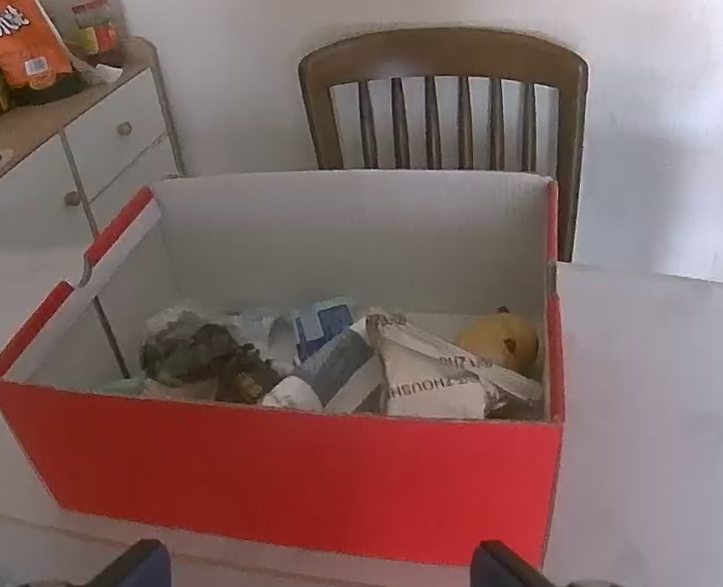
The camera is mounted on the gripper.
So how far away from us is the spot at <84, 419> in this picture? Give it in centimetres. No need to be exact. The depth is 31 cm.
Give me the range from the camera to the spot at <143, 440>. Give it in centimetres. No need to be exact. It's about 31 cm away.
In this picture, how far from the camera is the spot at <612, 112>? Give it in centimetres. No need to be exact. About 108 cm from the camera.
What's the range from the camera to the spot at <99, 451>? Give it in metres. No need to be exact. Close to 0.33 m.
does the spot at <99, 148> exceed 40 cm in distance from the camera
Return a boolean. True
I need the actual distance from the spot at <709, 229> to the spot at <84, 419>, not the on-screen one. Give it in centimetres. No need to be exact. Approximately 114 cm.
